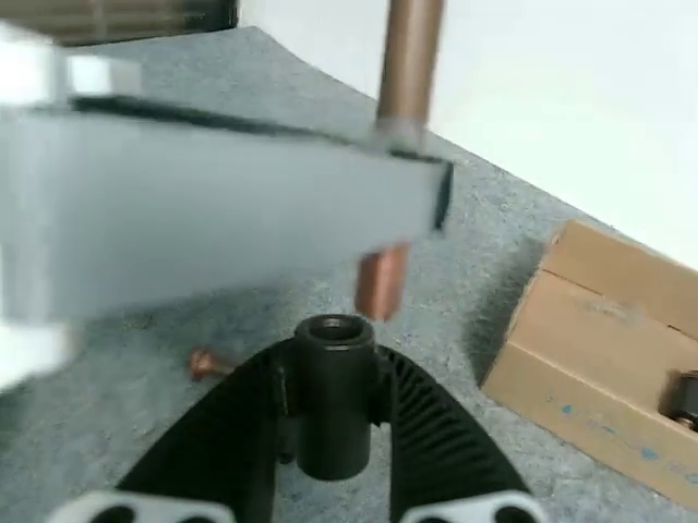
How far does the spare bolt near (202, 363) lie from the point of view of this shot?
Approx. 27.7 centimetres.
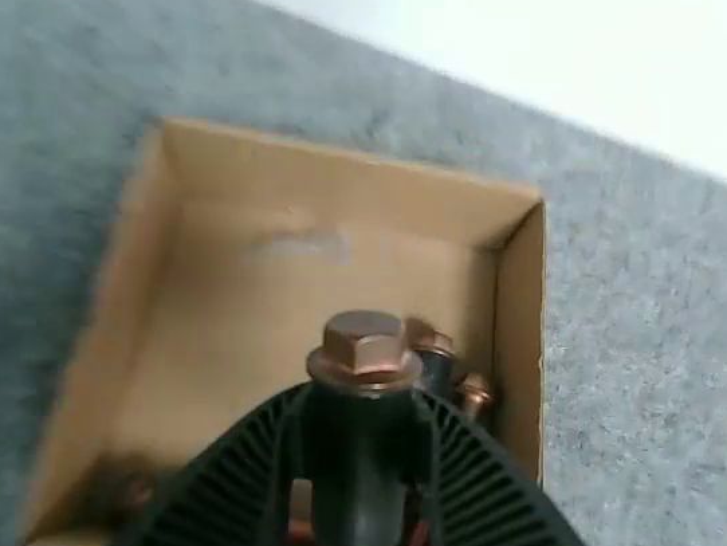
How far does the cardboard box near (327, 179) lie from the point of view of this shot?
Approx. 26.2 centimetres.
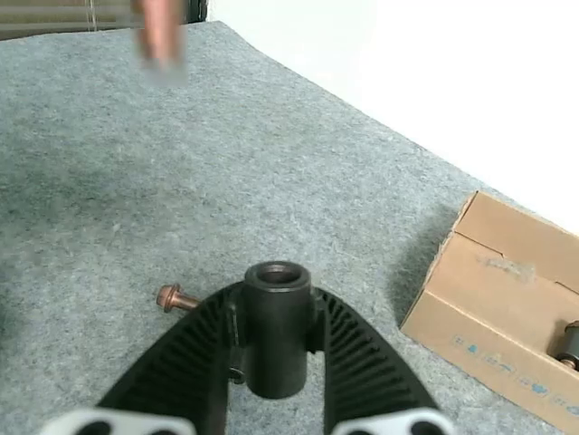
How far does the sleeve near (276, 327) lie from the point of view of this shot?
Approx. 11.3 centimetres.
